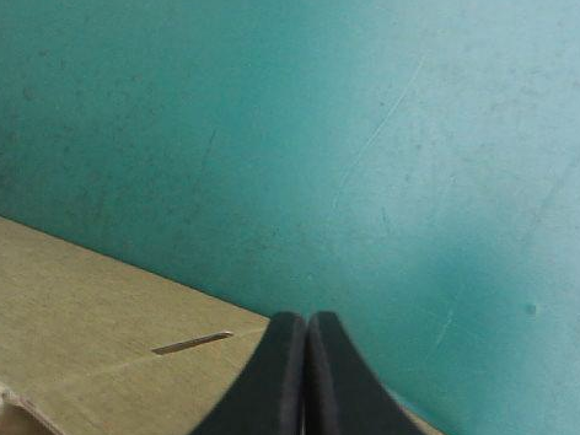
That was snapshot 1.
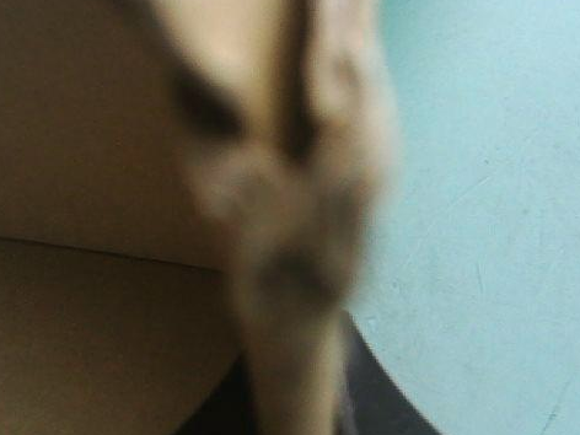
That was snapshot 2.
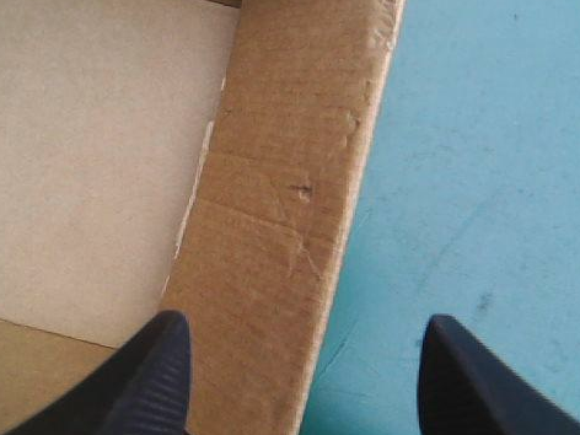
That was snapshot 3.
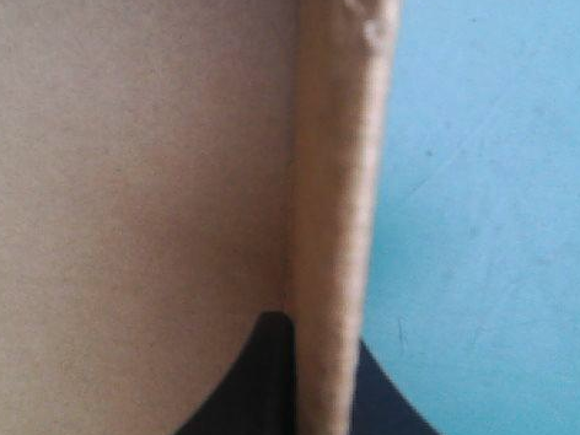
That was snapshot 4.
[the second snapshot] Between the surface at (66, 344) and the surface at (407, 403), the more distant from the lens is the surface at (66, 344).
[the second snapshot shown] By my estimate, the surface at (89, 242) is 9 inches from the camera.
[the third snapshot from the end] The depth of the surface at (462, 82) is 11 inches.
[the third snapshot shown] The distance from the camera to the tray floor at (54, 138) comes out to 12 inches.
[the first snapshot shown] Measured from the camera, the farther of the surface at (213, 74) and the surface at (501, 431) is the surface at (213, 74).
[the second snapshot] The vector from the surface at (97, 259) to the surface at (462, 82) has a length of 7 inches.
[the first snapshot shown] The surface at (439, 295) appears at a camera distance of 11 inches.
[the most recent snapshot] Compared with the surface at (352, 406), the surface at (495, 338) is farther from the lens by 4 inches.
